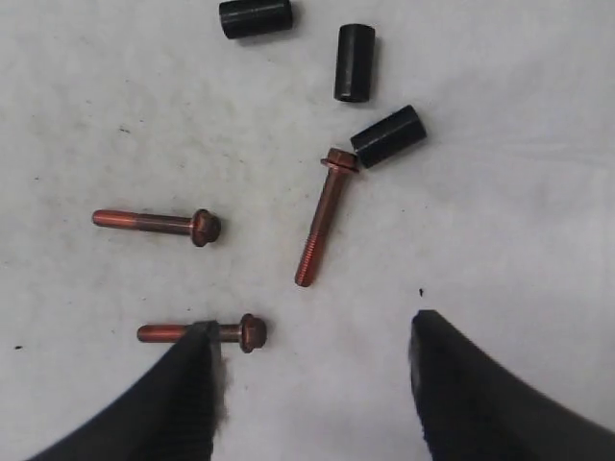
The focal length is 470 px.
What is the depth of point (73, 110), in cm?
26.5
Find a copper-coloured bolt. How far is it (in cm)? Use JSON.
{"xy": [248, 333], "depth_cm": 24.5}
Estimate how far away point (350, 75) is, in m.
0.23
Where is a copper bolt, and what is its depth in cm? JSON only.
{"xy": [340, 162], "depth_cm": 23.1}
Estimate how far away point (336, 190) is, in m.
0.24
